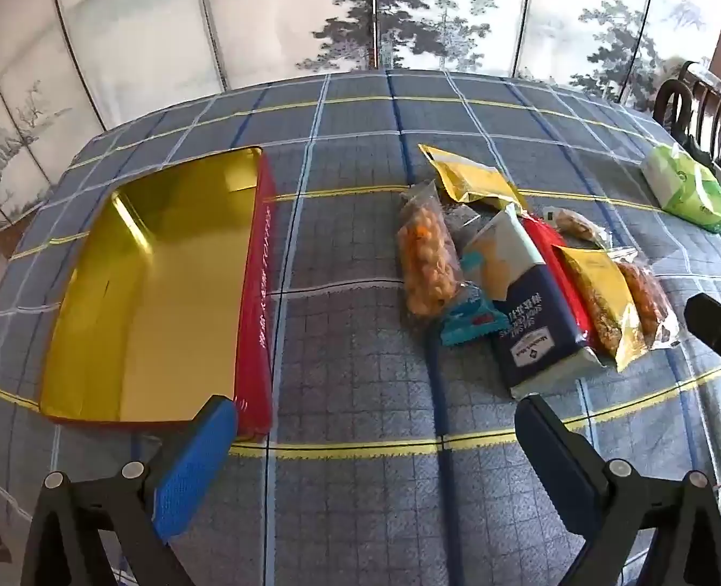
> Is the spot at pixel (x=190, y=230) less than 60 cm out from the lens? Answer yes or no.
Yes.
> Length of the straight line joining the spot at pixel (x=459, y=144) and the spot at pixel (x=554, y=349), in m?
It comes to 0.269 m.
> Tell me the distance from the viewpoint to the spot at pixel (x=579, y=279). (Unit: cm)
That's 18.8 cm.
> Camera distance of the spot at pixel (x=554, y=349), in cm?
The spot at pixel (x=554, y=349) sits about 16.1 cm away.
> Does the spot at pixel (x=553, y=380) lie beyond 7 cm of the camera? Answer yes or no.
Yes.
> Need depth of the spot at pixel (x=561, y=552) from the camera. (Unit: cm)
That's 11.9 cm.
